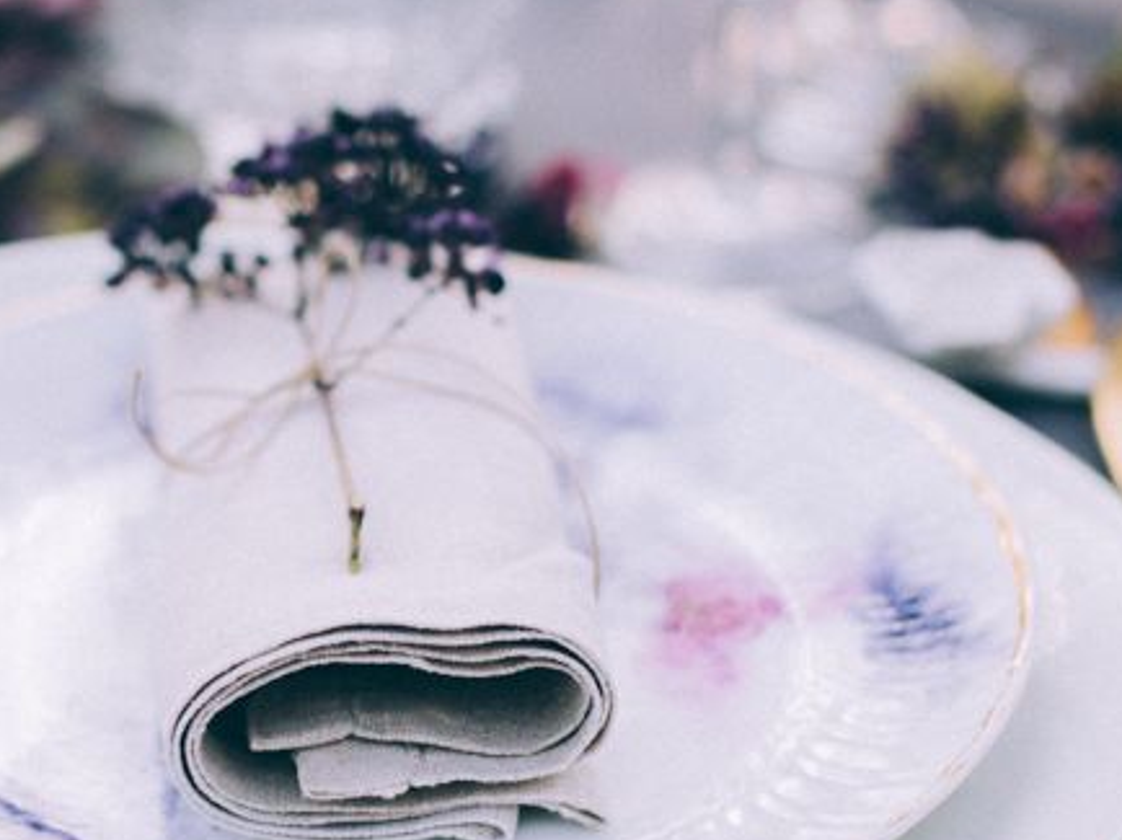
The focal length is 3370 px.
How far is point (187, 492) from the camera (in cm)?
55.2
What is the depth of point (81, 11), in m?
0.785
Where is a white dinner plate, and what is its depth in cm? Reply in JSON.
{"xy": [40, 613], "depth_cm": 55.1}
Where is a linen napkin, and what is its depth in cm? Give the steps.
Position in the image: (422, 598)
Endpoints: (277, 267), (433, 836)
Apparent span = sqrt((433 - 277)^2 + (836 - 267)^2) = 590 px
Real span: about 9.0 cm
Depth = focal length * real span / apparent span = 3370 * 9.0 / 590 = 51.4 cm
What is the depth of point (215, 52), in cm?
79.1
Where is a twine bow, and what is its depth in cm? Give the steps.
Position in the image: (327, 386)
Endpoints: (135, 381), (564, 453)
Apparent span = sqrt((564 - 135)^2 + (453 - 381)^2) = 435 px
Real span: about 7.3 cm
Depth = focal length * real span / apparent span = 3370 * 7.3 / 435 = 56.6 cm
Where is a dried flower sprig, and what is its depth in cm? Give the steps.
Position in the image: (334, 239)
Endpoints: (112, 285), (479, 202)
Apparent span = sqrt((479 - 112)^2 + (285 - 202)^2) = 376 px
Real span: about 6.6 cm
Depth = focal length * real span / apparent span = 3370 * 6.6 / 376 = 59.2 cm
